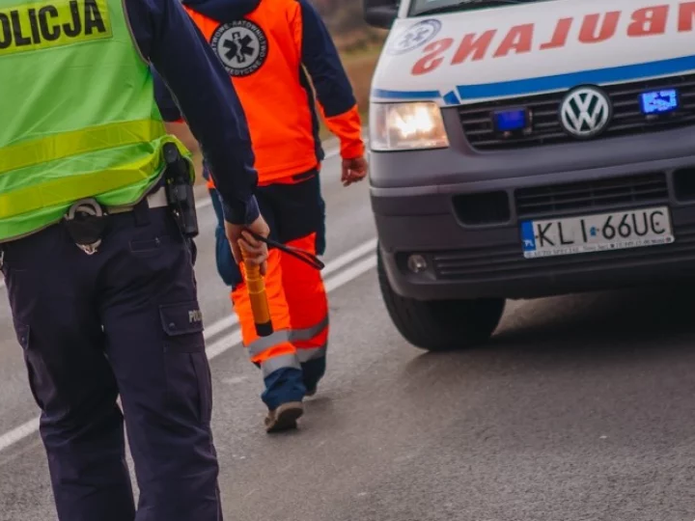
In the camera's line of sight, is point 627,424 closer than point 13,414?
Yes

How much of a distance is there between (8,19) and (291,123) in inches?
112

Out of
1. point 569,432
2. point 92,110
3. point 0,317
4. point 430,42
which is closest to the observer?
point 92,110

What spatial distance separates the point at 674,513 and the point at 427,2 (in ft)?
11.0

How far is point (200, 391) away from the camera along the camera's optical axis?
14.4 ft

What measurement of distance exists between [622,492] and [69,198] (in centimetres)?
200

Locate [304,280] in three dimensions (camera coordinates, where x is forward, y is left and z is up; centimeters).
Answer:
(726, 16, -7)

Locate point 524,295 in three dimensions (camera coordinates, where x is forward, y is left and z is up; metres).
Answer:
(7.33, -0.67, -0.13)

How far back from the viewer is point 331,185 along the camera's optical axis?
15.7 metres

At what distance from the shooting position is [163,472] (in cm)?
432

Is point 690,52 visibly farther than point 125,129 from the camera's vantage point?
Yes

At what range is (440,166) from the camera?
719 cm

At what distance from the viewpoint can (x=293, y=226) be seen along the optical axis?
23.3 feet

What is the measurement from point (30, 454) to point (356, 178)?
1.59 m

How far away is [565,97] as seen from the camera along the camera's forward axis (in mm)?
7042

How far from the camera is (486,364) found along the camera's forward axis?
7557mm

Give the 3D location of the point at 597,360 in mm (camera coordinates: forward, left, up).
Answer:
(7330, -944, -377)

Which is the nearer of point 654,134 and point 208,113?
point 208,113

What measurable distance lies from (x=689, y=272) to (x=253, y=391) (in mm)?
1832

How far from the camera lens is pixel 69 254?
427 centimetres

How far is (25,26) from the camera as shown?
4.25 m

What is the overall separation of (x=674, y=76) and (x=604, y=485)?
1951 mm

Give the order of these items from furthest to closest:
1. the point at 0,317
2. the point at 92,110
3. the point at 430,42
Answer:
the point at 0,317
the point at 430,42
the point at 92,110
